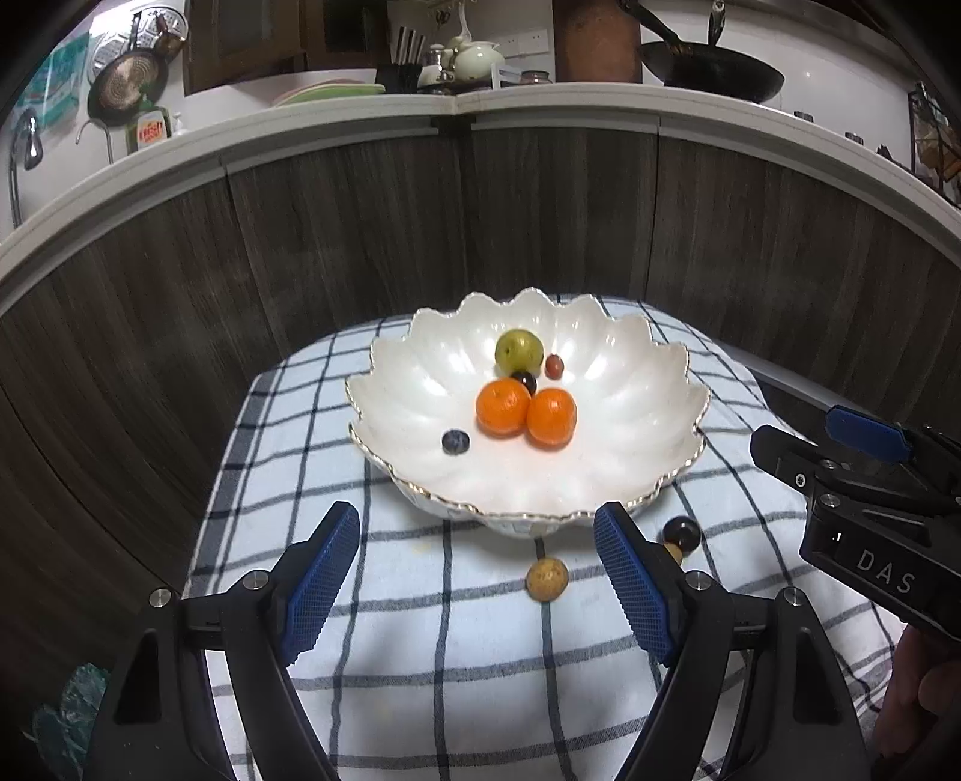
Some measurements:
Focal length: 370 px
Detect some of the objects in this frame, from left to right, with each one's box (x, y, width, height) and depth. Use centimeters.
1. white scalloped bowl: [347, 289, 362, 249], 30.5 cm
2. dark blueberry: [441, 429, 29, 26], 29.1 cm
3. green round fruit: [495, 329, 49, 47], 34.2 cm
4. small red fruit: [545, 354, 19, 26], 36.1 cm
5. dark blueberry: [662, 515, 40, 39], 20.7 cm

